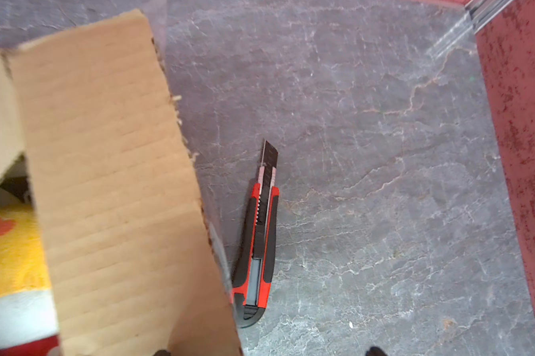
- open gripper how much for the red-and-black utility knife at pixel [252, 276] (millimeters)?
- 34 millimeters
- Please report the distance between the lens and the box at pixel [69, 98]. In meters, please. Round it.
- 0.11 meters
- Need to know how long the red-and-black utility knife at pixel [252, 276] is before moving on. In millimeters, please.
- 181 millimeters
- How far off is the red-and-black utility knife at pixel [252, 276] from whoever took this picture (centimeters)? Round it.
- 27 centimeters
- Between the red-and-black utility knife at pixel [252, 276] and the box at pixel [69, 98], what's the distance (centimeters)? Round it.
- 20 centimeters
